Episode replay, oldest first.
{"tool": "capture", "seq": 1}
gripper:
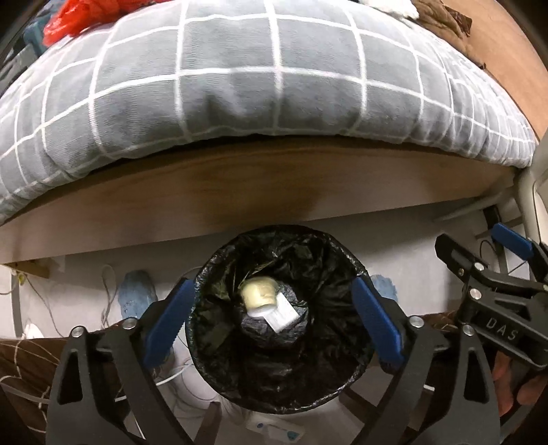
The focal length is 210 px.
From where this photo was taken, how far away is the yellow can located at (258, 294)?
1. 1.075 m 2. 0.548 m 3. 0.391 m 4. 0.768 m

3

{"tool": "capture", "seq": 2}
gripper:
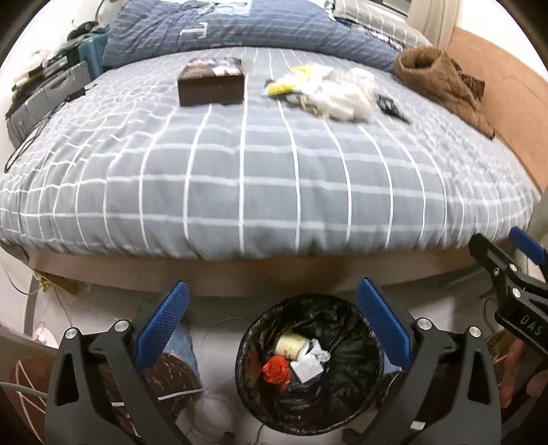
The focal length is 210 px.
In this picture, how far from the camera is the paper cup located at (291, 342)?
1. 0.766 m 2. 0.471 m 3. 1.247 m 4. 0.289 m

2

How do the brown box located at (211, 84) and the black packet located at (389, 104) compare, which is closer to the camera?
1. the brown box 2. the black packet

1

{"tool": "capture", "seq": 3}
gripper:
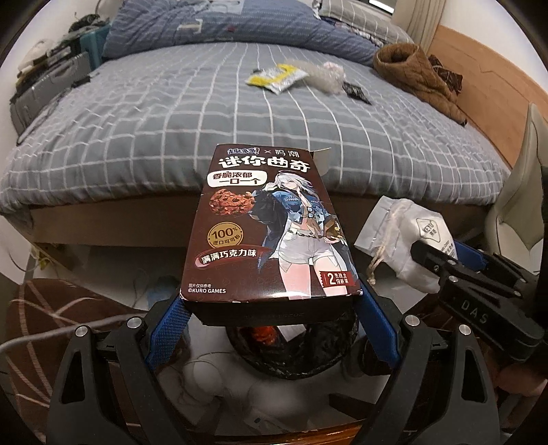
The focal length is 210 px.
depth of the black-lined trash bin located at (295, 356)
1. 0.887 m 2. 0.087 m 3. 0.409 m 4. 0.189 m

3

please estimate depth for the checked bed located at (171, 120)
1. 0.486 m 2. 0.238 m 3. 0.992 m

2

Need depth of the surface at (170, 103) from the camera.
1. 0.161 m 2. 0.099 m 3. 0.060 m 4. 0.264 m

4

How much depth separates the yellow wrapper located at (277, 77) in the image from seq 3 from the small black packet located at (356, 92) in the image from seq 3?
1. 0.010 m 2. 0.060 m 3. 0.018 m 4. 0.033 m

2

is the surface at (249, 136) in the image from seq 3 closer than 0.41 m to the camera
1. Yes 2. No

1

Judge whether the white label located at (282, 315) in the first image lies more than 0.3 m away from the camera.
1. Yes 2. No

1

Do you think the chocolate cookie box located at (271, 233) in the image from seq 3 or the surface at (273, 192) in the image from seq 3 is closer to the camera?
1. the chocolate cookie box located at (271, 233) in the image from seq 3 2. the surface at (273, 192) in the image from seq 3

1

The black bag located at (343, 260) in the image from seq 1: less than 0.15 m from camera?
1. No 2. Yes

1

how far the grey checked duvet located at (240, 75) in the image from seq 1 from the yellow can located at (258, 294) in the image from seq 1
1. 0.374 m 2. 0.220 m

1

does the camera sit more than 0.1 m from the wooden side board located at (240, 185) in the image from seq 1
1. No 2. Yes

2

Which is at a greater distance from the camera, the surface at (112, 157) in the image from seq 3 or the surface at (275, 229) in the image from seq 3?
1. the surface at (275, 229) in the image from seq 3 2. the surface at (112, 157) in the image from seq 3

2

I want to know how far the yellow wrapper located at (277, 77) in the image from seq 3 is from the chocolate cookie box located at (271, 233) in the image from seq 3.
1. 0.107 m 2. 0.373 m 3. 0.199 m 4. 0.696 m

2

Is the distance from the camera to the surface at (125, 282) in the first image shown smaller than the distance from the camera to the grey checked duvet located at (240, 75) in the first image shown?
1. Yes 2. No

2

